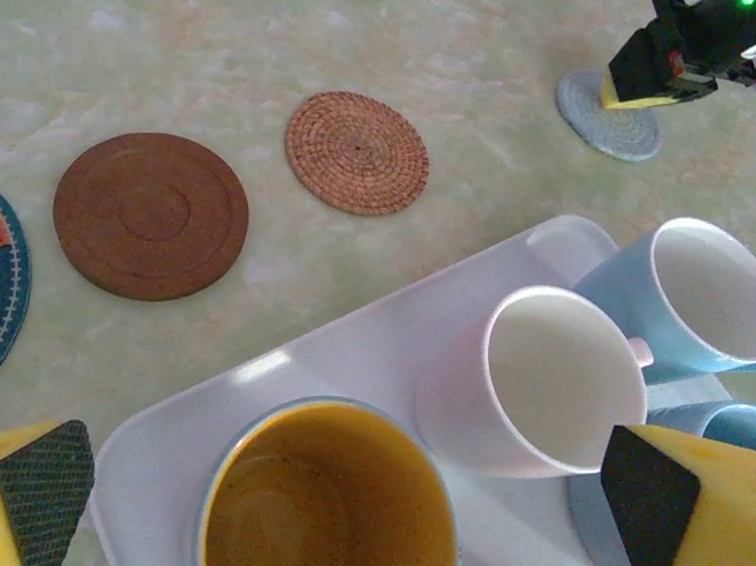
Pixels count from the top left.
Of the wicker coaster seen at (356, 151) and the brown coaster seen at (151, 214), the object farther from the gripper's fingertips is the wicker coaster.
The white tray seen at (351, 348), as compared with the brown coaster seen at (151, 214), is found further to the right in the image.
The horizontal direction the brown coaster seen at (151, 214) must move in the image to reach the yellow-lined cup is right.
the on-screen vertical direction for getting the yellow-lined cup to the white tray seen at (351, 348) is up
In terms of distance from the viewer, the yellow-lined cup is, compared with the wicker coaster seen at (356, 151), closer.
